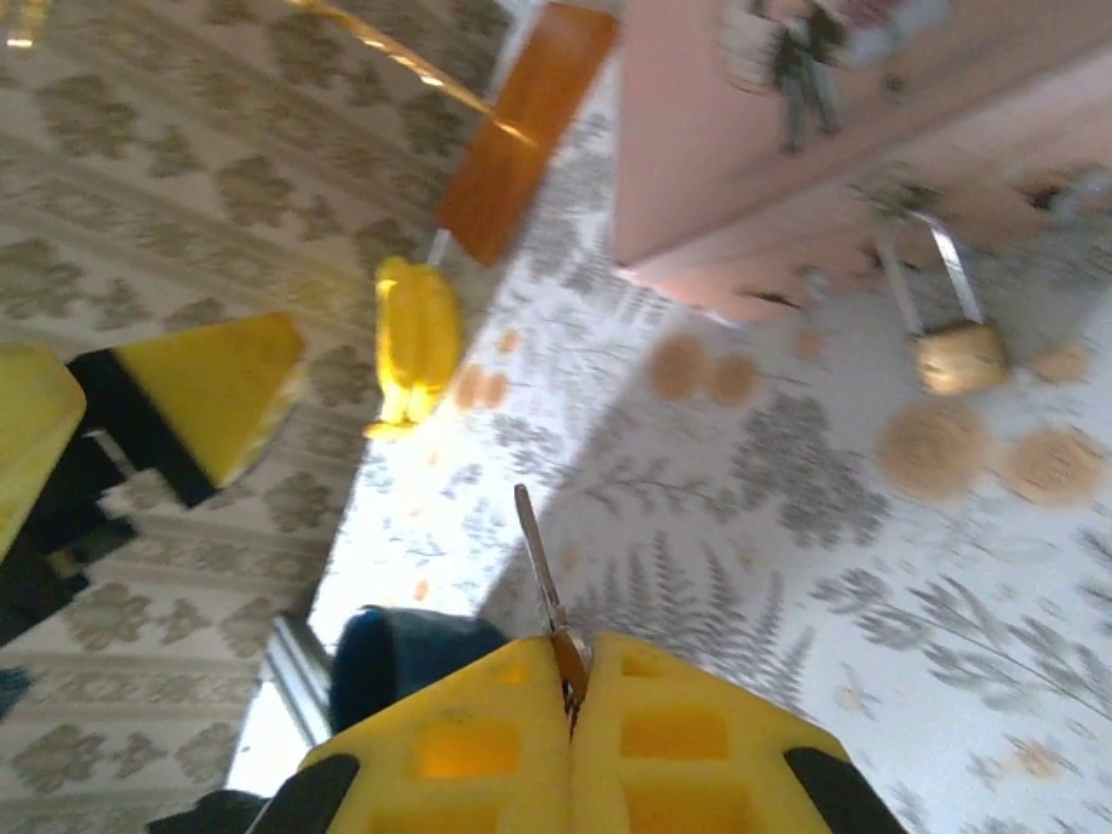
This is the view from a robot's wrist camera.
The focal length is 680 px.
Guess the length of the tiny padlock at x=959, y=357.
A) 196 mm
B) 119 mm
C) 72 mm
C
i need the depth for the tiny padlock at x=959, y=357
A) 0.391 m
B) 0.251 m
B
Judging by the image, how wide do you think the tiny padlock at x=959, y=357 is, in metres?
0.026 m
